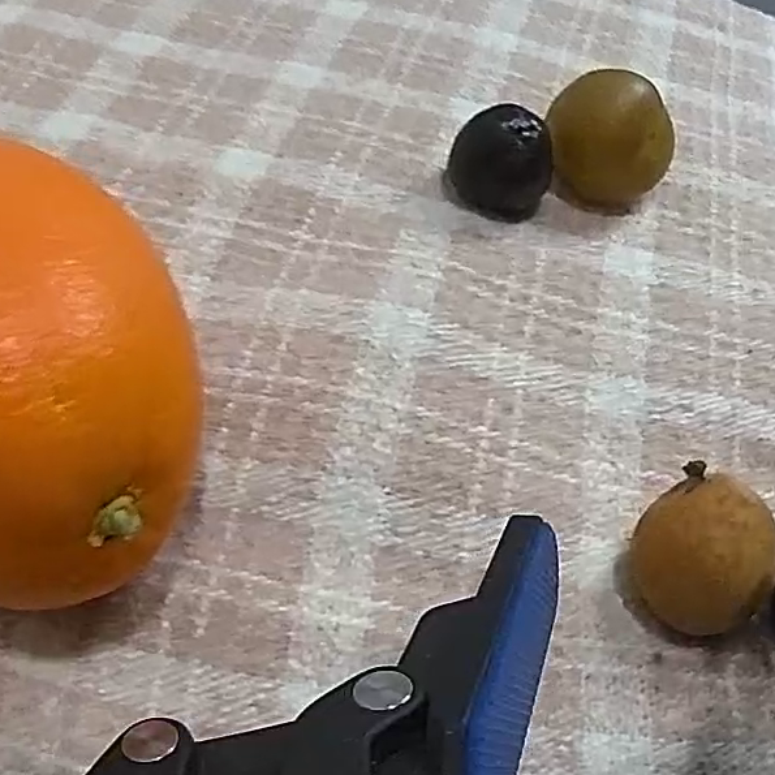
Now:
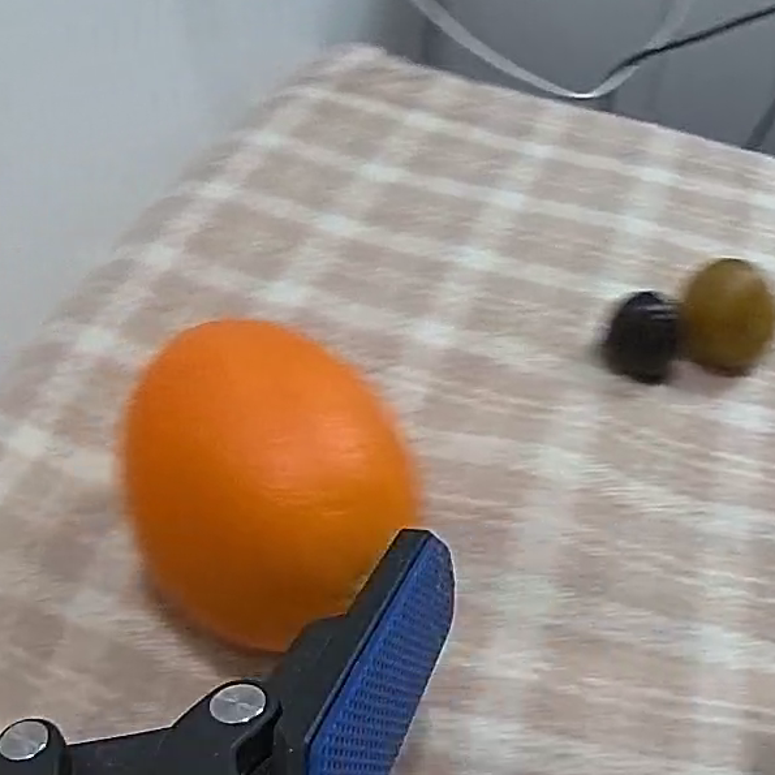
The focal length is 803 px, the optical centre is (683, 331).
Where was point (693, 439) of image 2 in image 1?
[566, 291]
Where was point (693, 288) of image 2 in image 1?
[566, 103]
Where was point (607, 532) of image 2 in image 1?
[457, 415]
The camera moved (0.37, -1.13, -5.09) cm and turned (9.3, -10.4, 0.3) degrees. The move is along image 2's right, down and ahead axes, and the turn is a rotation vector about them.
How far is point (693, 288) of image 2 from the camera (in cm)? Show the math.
Match in image 1: (566, 103)
Lens distortion: too large to triangulate
Depth ≈ 25.5 cm
